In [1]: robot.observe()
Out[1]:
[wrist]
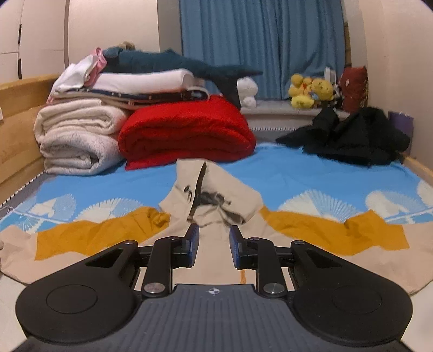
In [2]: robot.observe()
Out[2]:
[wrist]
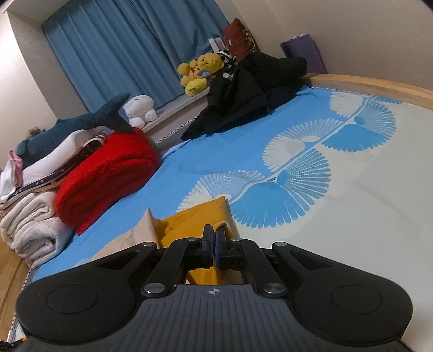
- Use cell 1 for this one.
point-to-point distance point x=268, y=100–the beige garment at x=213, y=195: 140 centimetres
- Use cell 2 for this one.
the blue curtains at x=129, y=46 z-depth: 151 centimetres
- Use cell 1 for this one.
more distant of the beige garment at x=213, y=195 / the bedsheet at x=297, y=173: the bedsheet
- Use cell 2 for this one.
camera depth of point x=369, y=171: 32 centimetres
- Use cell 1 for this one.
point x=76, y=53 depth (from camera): 107 centimetres
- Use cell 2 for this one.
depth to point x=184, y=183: 68 centimetres
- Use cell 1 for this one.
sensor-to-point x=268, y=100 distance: 163 centimetres
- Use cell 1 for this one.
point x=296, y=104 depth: 121 centimetres
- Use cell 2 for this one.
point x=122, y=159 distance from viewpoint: 79 centimetres
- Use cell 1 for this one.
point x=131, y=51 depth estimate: 87 centimetres
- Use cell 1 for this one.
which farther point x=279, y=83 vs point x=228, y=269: point x=279, y=83
